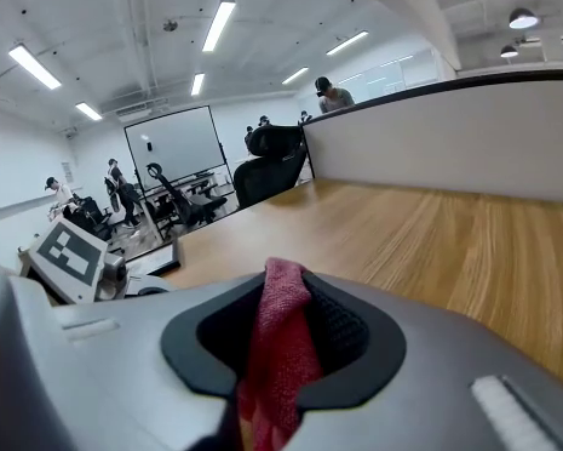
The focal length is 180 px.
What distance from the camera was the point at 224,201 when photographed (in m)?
2.26

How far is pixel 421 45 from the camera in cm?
223.4

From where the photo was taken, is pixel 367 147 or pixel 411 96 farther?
pixel 367 147

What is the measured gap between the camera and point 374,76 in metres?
3.55

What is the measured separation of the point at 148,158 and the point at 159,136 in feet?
1.07

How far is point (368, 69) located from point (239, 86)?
3981 millimetres

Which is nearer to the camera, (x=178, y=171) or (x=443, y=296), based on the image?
(x=443, y=296)

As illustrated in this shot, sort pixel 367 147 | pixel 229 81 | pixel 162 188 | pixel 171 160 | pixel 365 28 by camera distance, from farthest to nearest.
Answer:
pixel 229 81, pixel 365 28, pixel 162 188, pixel 171 160, pixel 367 147

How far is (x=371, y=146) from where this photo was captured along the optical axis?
1.575ft

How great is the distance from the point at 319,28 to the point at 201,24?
111.76 inches

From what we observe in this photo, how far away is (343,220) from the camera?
0.40m

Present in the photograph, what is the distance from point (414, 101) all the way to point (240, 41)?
16.211 feet

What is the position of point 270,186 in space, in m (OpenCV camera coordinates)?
(-0.058, -0.201, 0.923)

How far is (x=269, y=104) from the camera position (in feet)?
16.95

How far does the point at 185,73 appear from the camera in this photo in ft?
11.65

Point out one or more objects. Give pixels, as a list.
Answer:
- low grey partition [487,137]

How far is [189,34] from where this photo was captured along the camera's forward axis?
7.153 feet

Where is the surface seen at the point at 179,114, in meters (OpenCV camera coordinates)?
(-1.433, -1.449, 2.031)
